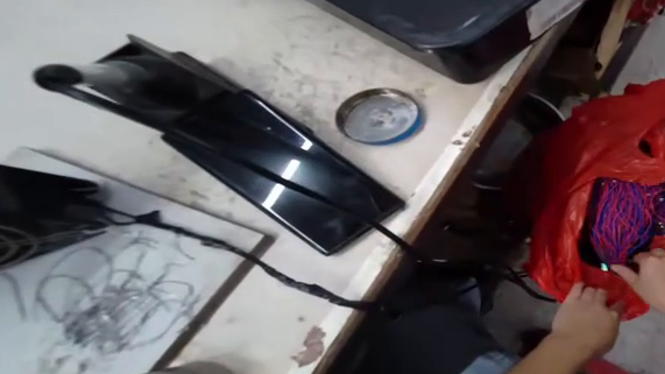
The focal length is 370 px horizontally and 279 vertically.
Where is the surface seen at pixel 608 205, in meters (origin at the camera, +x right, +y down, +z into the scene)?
(0.328, 0.032, 0.414)

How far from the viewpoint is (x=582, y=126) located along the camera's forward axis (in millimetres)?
409

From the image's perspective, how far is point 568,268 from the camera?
41.8cm

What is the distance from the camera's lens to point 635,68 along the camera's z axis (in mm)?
873

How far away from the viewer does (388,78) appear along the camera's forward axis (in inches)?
14.51

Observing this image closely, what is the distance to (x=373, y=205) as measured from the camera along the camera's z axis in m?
0.326

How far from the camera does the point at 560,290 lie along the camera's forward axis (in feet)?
1.343

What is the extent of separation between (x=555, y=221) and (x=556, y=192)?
5.0cm

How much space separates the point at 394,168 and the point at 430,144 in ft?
0.129

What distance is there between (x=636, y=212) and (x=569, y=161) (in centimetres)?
13.7

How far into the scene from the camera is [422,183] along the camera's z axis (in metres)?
0.315

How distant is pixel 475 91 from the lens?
0.326 metres

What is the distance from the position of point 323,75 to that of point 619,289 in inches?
18.88

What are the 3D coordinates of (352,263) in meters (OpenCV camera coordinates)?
(0.010, 0.076, 0.322)

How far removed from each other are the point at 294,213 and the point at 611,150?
354 millimetres

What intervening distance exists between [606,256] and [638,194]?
12.7 cm

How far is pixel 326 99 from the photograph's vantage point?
15.34 inches

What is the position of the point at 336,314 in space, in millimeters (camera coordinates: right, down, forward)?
(0, 121, 312)
